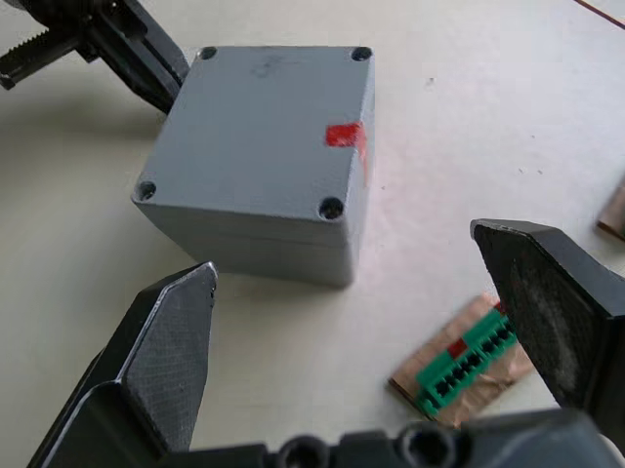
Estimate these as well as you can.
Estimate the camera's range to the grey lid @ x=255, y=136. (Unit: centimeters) The grey lid @ x=255, y=136 has a depth from the camera of 12.6 cm.
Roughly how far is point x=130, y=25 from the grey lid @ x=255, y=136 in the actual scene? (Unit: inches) The segment joining point x=130, y=25 and the grey lid @ x=255, y=136 has a length of 4.7 in.
